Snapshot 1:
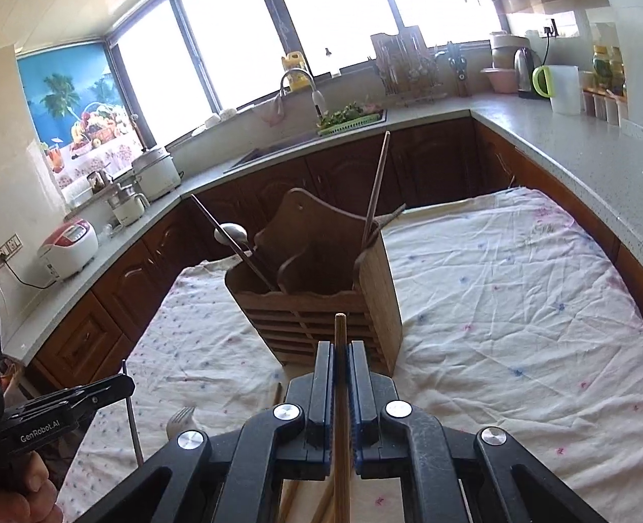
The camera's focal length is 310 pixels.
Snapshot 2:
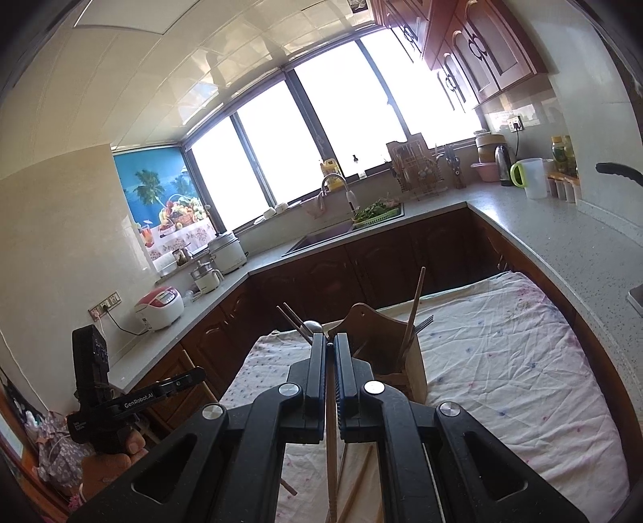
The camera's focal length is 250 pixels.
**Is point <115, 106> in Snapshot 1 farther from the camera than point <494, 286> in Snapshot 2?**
Yes.

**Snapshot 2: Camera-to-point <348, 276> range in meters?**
1.45 m.

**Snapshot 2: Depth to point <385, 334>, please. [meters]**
0.34 m.

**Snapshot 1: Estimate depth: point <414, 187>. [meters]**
1.25 m.

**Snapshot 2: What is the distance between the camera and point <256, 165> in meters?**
2.05 m.

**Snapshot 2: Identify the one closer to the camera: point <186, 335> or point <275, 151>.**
Point <186, 335>.

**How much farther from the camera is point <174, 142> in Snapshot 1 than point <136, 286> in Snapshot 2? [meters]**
0.70 m.

